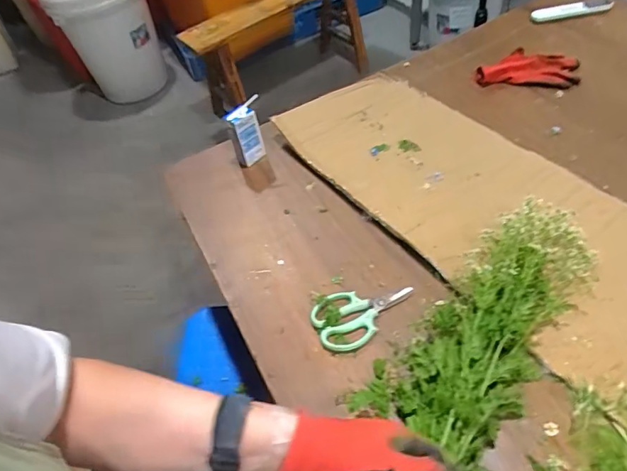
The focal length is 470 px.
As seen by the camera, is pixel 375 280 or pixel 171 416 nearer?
pixel 171 416

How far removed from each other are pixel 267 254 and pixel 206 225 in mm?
140

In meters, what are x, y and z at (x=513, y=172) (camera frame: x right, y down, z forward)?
(0.348, -0.109, 0.827)

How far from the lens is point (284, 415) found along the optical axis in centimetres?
37.1

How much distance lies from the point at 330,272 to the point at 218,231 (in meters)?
0.23

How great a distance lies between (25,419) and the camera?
28.7cm

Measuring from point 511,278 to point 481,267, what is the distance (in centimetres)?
4.5

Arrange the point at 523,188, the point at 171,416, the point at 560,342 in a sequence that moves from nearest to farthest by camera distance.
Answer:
the point at 171,416 < the point at 560,342 < the point at 523,188

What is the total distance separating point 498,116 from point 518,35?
16.51 inches

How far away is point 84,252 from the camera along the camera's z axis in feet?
6.04

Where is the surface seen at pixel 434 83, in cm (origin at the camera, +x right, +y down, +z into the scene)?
(28.2, -35.4, 110.1)

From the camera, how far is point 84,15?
2.41 metres

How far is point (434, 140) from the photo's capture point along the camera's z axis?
913mm

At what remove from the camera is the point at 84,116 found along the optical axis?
2553 mm

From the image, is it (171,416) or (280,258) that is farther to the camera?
(280,258)

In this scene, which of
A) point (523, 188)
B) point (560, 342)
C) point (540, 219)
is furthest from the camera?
point (523, 188)

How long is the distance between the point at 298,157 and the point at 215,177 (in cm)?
16.8

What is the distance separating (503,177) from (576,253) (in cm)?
18.2

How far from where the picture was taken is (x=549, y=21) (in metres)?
1.28

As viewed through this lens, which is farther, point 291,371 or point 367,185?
point 367,185

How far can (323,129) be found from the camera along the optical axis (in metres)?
0.95

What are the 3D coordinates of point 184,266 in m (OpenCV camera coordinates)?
(-0.444, 0.107, 1.579)

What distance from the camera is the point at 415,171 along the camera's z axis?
872 mm
